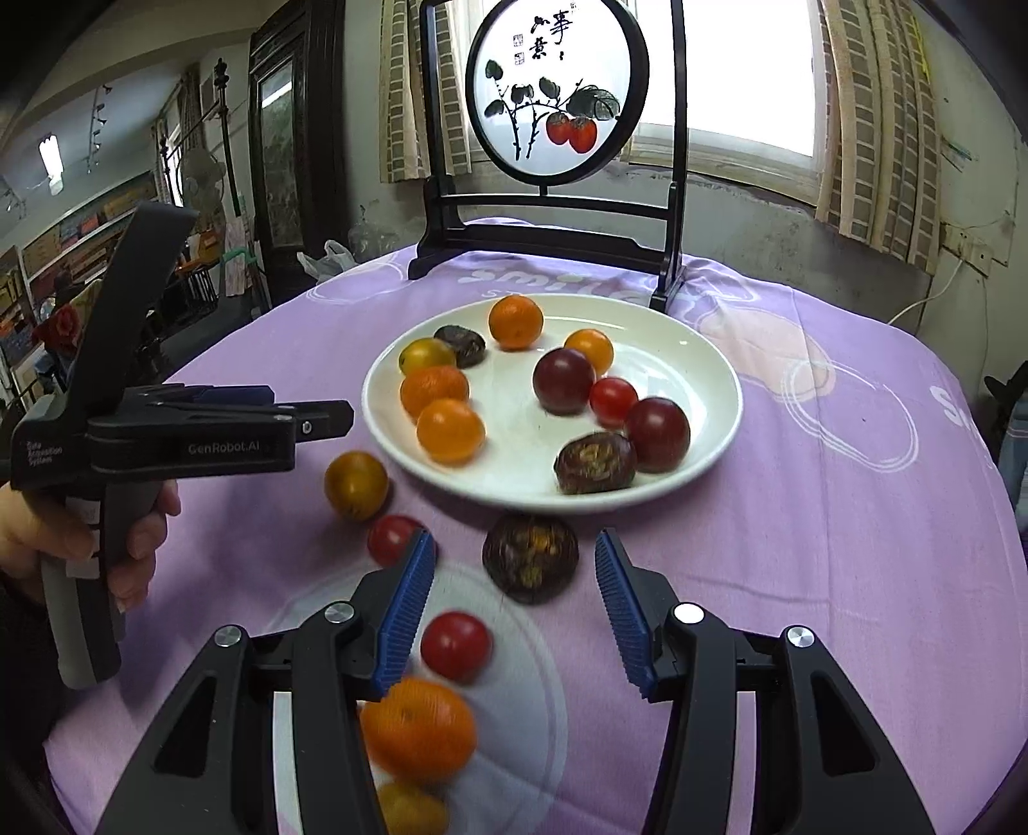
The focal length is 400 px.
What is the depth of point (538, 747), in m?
0.120
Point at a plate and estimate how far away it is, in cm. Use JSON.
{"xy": [707, 379], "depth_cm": 26.0}
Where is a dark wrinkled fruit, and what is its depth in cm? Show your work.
Location: (531, 557)
Edge pixels: (482, 555), (578, 564)
Size in the image = √((578 - 482)² + (564 - 555)²) = 96 px
Actual size ≈ 4.3 cm
Distance from the camera = focal length × actual size / size in the image = 400 × 4.3 / 96 = 17.9 cm
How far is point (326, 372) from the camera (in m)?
0.328
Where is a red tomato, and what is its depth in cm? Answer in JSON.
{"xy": [457, 645], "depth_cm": 13.6}
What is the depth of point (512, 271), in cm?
48.3
